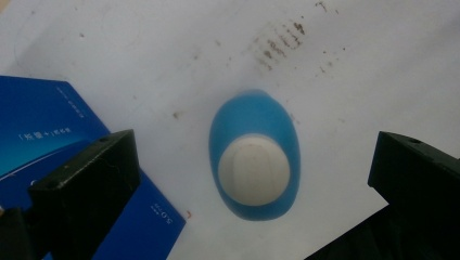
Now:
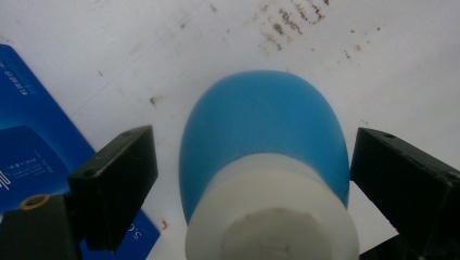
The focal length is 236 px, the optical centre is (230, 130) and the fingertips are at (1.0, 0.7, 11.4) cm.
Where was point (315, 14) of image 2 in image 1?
[294, 41]
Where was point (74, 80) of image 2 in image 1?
[114, 104]
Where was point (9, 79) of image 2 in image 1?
[71, 106]
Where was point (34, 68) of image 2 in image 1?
[84, 97]
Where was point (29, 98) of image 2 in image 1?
[85, 119]
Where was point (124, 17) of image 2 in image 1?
[151, 54]
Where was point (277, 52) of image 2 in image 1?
[268, 72]
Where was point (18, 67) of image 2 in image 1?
[75, 97]
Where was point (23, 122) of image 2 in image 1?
[84, 137]
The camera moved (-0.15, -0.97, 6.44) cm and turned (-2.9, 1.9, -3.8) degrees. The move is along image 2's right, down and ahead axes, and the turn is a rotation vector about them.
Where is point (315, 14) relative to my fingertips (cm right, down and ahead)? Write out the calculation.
In image 1: (294, 41)
Lens distortion: small
With the camera's turn undone = (294, 41) rotated by (2.9, -1.9, 3.8) degrees = (293, 32)
Parallax in x = 293 - 315 = -22 px
Pixels from centre = 293 - 230 = 63 px
Depth = (focal length × move right - pixels from centre × move ahead) / parallax = (236 × (-0.15) - 63 × 6.44) / (-22) = (-35.4 - 405.72) / (-22) = -441.12 / (-22) = 20.1 cm
Right of the camera = (x - centre x) × depth / focal length = (315 - 230) × 20.1 / 236 = 7.2 cm
Down from the camera = (y - centre y) × depth / focal length = (14 - 130) × 20.1 / 236 = -9.9 cm
Offset = (right, down, depth) - fingertips = (7.2, -9.9, 20.1) - (1.0, 0.7, 11.4) = (6.2, -10.6, 8.7) cm
Would the fingertips close on that exact spot? no
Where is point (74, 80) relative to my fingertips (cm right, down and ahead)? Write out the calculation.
In image 1: (114, 104)
Lens distortion: small
With the camera's turn undone = (114, 104) rotated by (2.9, -1.9, 3.8) degrees = (106, 83)
Parallax in x = 106 - 74 = 32 px
Pixels from centre = 106 - 230 = -124 px
Depth = (focal length × move right - pixels from centre × move ahead) / parallax = (236 × (-0.15) - (-124) × 6.44) / 32 = (-35.4 - (-798.56)) / 32 = 763.16 / 32 = 23.8 cm
Right of the camera = (x - centre x) × depth / focal length = (74 - 230) × 23.8 / 236 = -15.7 cm
Down from the camera = (y - centre y) × depth / focal length = (80 - 130) × 23.8 / 236 = -5.0 cm
Offset = (right, down, depth) - fingertips = (-15.7, -5.0, 23.8) - (1.0, 0.7, 11.4) = (-16.7, -5.7, 12.4) cm
Would the fingertips close on that exact spot? no
